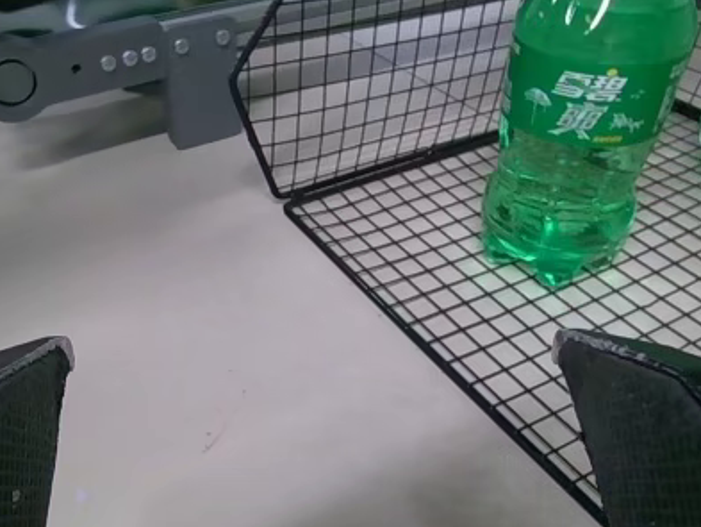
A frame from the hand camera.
A string stretched from the surface at (40, 456) to the surface at (0, 40) would measure 29cm.
The range from the camera to the surface at (420, 161) is 39cm.
Of the surface at (198, 34) and the surface at (502, 485), the more distant from the viewpoint is the surface at (198, 34).
Between the surface at (186, 288) and the surface at (40, 456), the one lying at greater depth is the surface at (186, 288).
Of the surface at (0, 40) and the surface at (496, 386), the more distant from the viewpoint is the surface at (0, 40).
